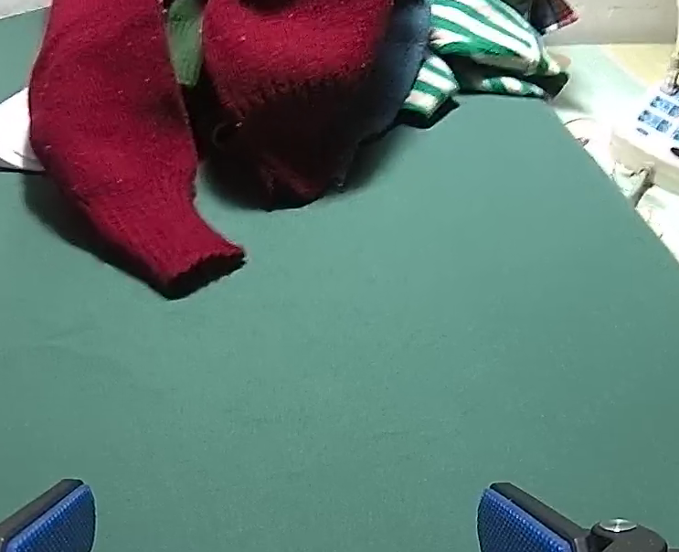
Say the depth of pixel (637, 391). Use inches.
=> 11.3in
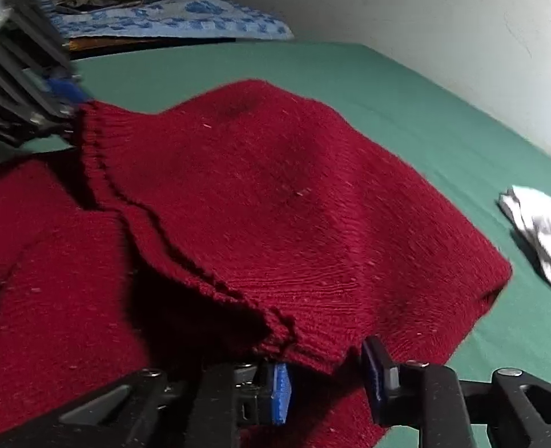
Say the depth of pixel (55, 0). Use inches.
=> 25.3in
